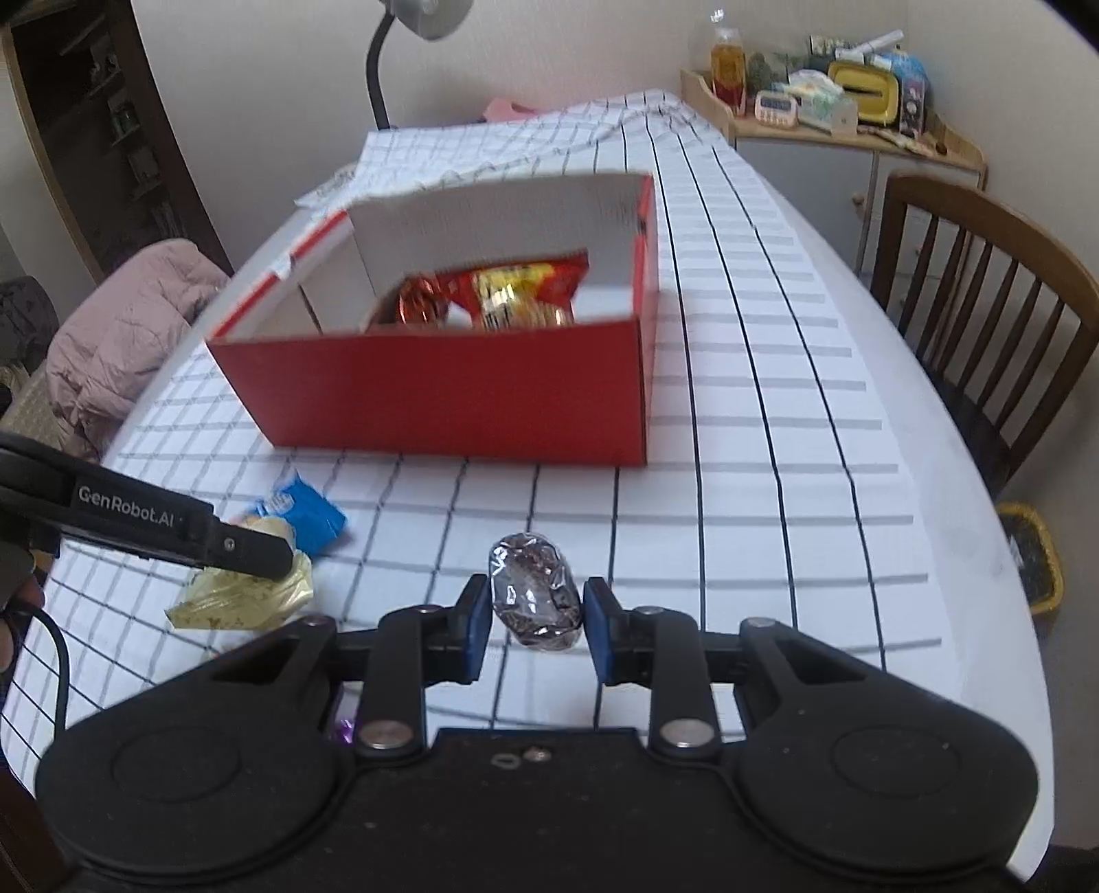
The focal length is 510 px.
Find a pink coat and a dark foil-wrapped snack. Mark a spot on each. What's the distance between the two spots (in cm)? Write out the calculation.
Pink coat: pixel (117, 344), depth ~ 80.4 cm
Dark foil-wrapped snack: pixel (536, 591), depth ~ 13.3 cm
Gap in the image plane ~ 96.5 cm
Depth gap = 80.4 - 13.3 = 67.1 cm
Total distance = sqrt(gap in the image plane**2 + depth gap**2) = sqrt(96.5**2 + 67.1**2) = 117.5 cm
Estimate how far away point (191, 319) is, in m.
0.97
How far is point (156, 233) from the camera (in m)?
2.46
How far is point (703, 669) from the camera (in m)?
0.07
